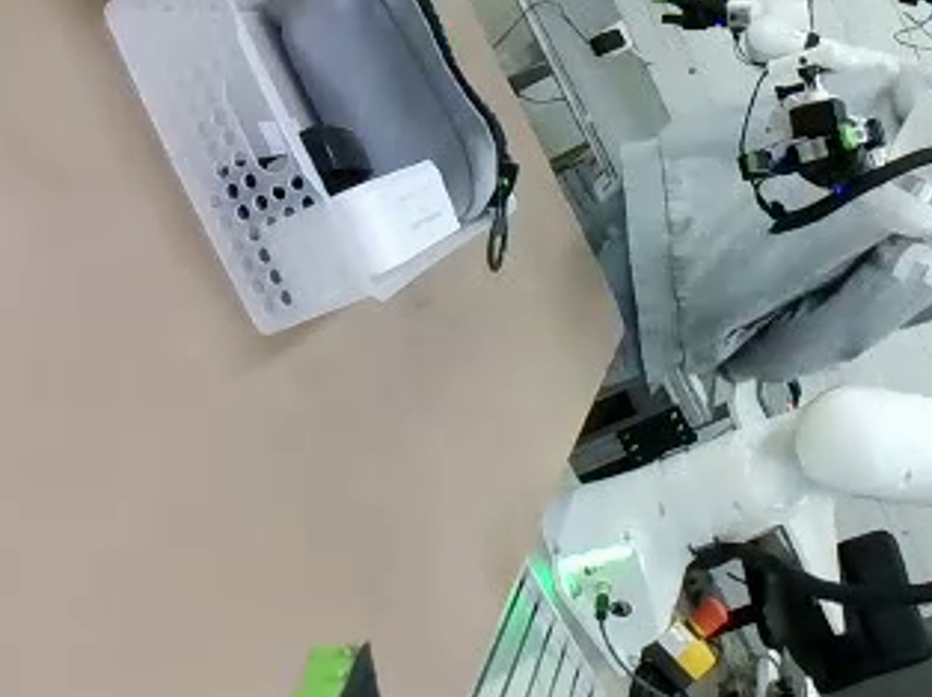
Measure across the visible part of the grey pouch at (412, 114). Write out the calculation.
Physical size ≈ 8.4 cm
Endpoints: (357, 146), (468, 84)
Size in the image = sqrt((468 - 357)^2 + (146 - 84)^2) = 127 px
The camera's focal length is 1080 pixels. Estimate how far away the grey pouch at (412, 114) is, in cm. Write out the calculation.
Distance = focal length * physical size / size in the image = 1080 * 8.4 / 127 = 71.4 cm
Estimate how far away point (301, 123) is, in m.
0.668
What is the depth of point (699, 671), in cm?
118.8
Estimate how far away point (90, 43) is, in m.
0.483
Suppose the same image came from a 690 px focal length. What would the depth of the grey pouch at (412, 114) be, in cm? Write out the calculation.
Distance = focal length * physical size / size in the image = 690 * 8.4 / 127 = 45.6 cm
